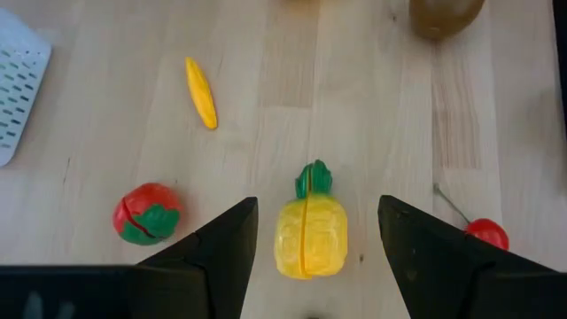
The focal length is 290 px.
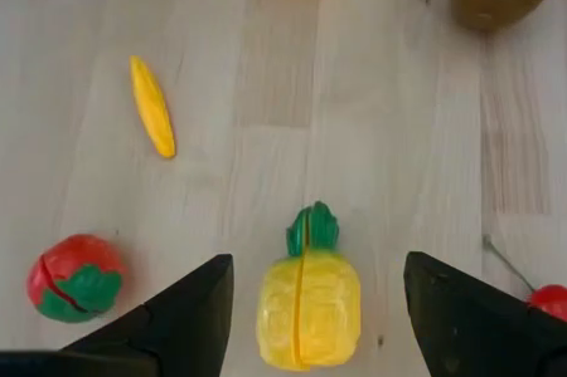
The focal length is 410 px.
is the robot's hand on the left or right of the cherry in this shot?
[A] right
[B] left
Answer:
B
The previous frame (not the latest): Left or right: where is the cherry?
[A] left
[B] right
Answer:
B
